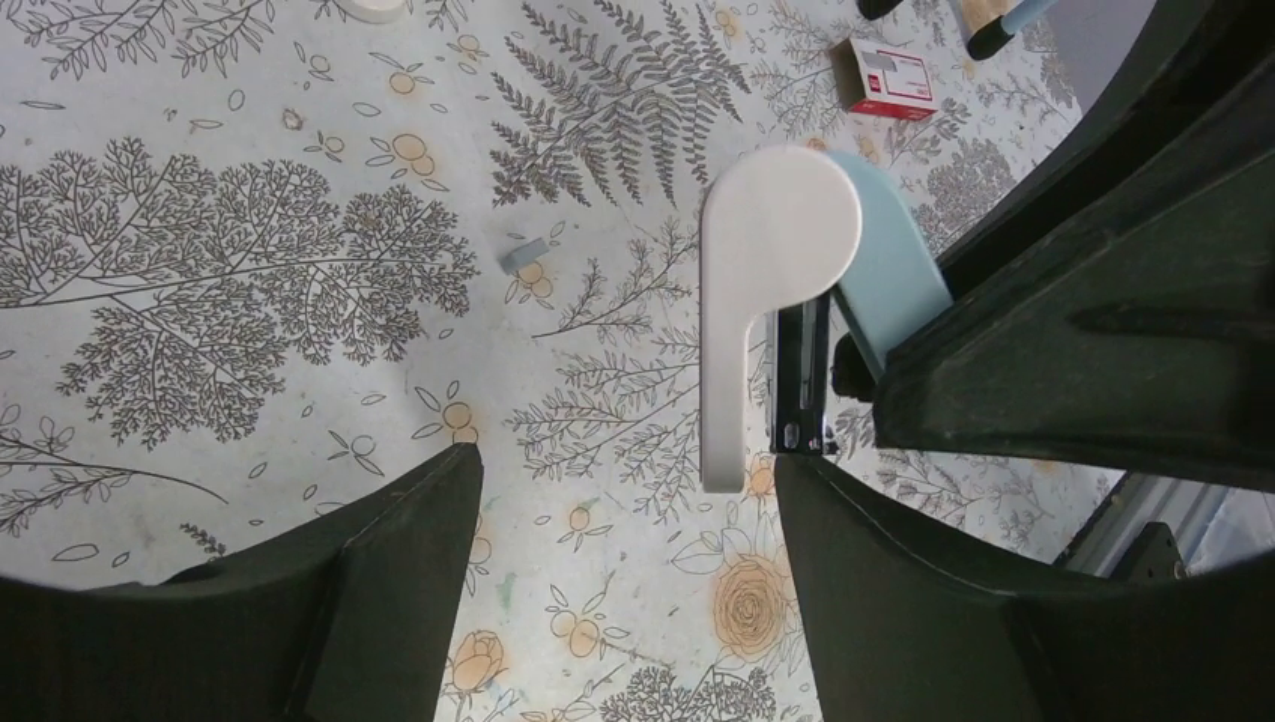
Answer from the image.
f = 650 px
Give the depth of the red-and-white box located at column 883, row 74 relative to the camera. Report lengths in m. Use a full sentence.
Relative to the camera, the red-and-white box located at column 883, row 74 sits at a depth of 0.358 meters.
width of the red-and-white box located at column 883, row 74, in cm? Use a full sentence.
For the red-and-white box located at column 883, row 74, the width is 4.0 centimeters.
